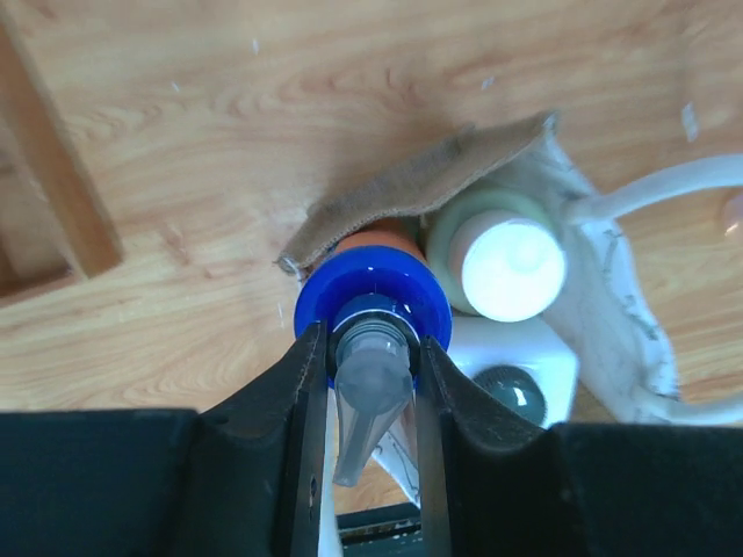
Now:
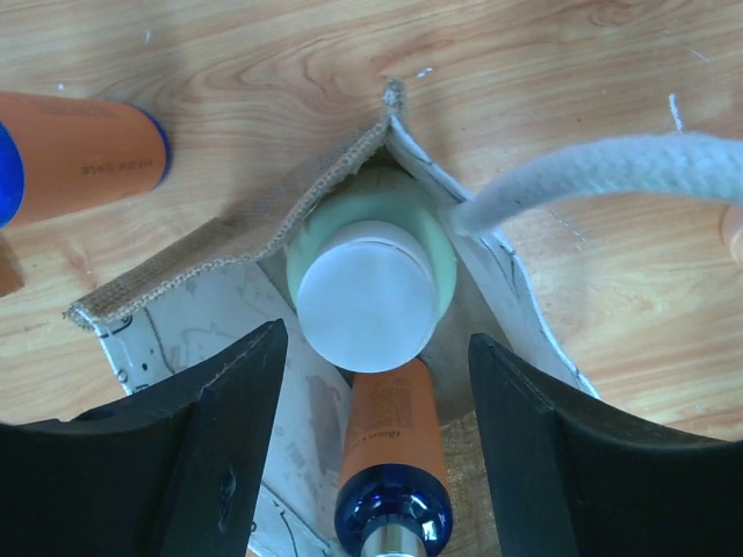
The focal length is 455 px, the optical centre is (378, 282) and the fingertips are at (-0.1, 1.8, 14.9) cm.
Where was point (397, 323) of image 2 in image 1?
[540, 283]
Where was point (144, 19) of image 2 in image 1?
[252, 29]
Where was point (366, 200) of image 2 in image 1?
[493, 192]
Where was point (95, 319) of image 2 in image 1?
[298, 265]
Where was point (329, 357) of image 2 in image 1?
[485, 311]
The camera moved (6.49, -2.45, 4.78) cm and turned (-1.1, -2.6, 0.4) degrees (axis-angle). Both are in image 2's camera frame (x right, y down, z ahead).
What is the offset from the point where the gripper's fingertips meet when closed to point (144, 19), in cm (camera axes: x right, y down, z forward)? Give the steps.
Same point in image 1: (252, 29)
Lens distortion: small
Corrected for the turn = (252, 29) rotated by (1.1, 2.6, -0.4) degrees = (271, 21)
Disparity in x = 271 - 144 = 127 px
Pixels from centre = 271 - 378 = -107 px
Depth = (focal length × move right - pixels from centre × move ahead) / disparity = (455 × 6.49 - (-107) × 4.78) / 127 = (2952.95 - (-511.46)) / 127 = 3464.41 / 127 = 27.3 cm
Right of the camera ≈ -14.3 cm
Down from the camera ≈ -16.1 cm
Offset = (right, down, depth) - fingertips = (-14.3, -16.1, 27.3) - (-0.1, 1.8, 14.9) = (-14.2, -17.9, 12.4) cm
If I closed now, would that point be between the fingertips? no
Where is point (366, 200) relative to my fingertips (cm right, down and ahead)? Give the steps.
Same point in image 1: (493, 192)
Lens distortion: small
Corrected for the turn = (493, 192) rotated by (1.1, 2.6, -0.4) degrees = (515, 181)
Disparity in x = 515 - 366 = 149 px
Pixels from centre = 515 - 378 = 137 px
Depth = (focal length × move right - pixels from centre × move ahead) / disparity = (455 × 6.49 - 137 × 4.78) / 149 = (2952.95 - 654.86) / 149 = 2298.09 / 149 = 15.4 cm
Right of the camera = (x - centre x) × depth / focal length = (366 - 378) × 15.4 / 455 = -0.4 cm
Down from the camera = (y - centre y) × depth / focal length = (200 - 282) × 15.4 / 455 = -2.8 cm
Offset = (right, down, depth) - fingertips = (-0.4, -2.8, 15.4) - (-0.1, 1.8, 14.9) = (-0.3, -4.6, 0.5) cm
If I closed now, would that point be between the fingertips? no
